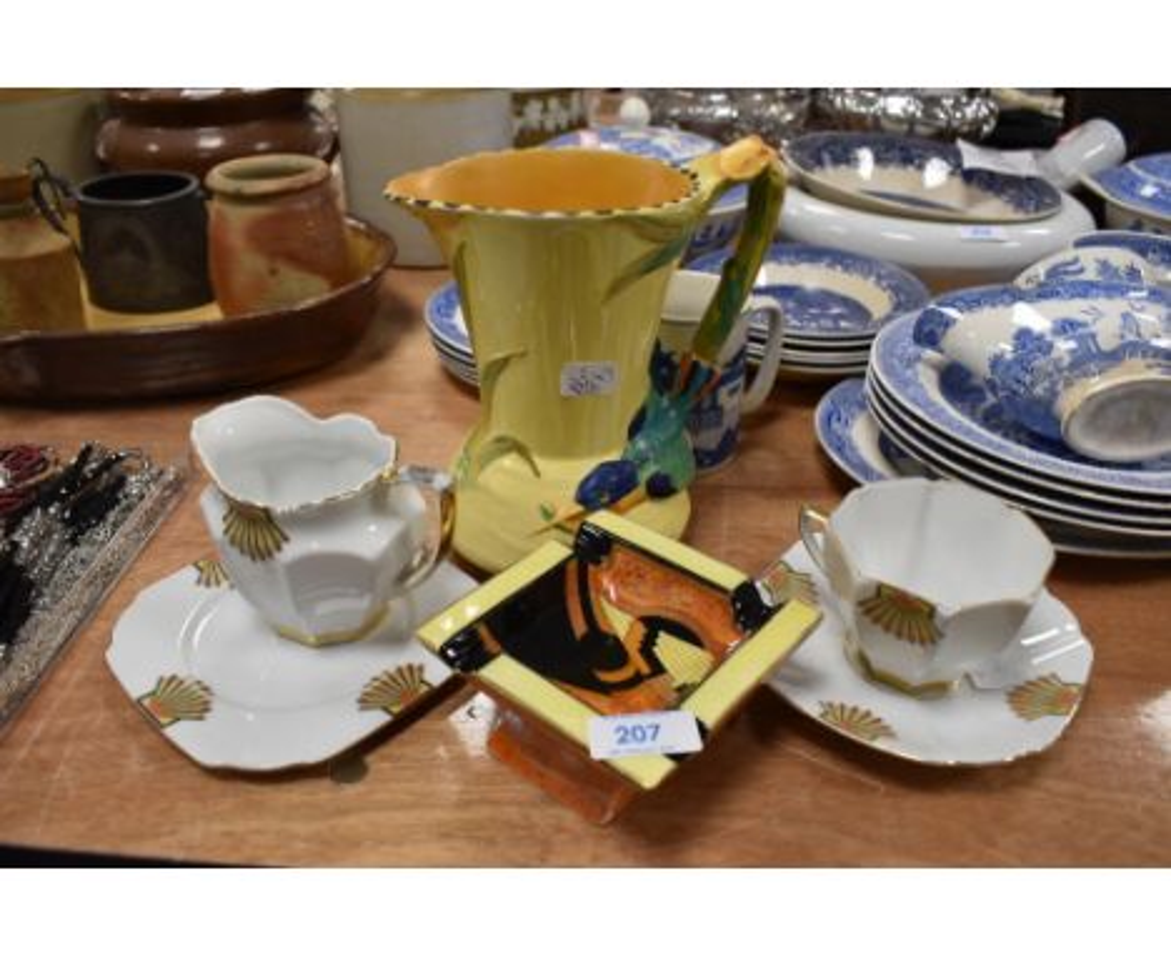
Width-wise, the art deco ashtray comes in at 4 inches.
The true length of the second white saucer at (957, 717), not its pixel size, is 5 inches.
Along the camera's viewing axis, the blue and white plate at (914, 178) is 45 inches out.
From where the picture was taken, the white saucer at (268, 671) is about 26 inches away.
